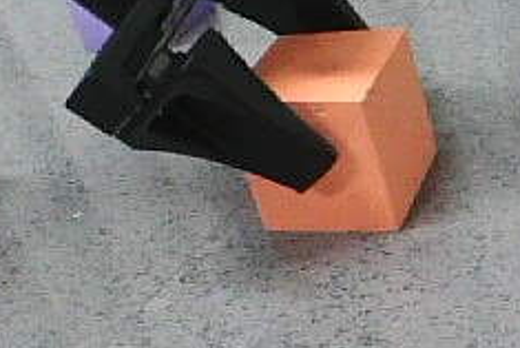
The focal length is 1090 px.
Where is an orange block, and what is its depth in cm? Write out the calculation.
Location: (350, 80)
Opposite edges: (342, 32), (342, 229)
Size in the image = 229 - 32 = 197 px
Real size ≈ 8.1 cm
Distance = focal length * real size / size in the image = 1090 * 8.1 / 197 = 44.8 cm
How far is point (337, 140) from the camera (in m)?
0.412
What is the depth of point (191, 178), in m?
0.502
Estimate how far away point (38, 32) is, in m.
0.714
